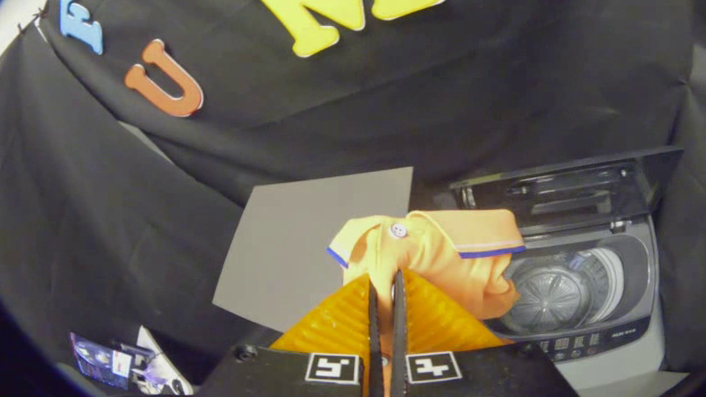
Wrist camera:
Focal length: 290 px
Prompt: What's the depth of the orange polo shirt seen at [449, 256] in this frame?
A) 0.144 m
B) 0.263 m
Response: A

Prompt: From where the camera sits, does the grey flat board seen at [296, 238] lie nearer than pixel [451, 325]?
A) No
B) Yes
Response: A

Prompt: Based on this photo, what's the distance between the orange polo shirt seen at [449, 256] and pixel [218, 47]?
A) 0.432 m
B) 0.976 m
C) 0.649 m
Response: A

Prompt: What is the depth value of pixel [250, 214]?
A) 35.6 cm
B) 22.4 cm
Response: A

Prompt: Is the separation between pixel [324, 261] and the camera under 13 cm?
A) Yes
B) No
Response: B

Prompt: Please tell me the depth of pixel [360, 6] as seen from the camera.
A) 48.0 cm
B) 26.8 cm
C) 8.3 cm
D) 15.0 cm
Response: B

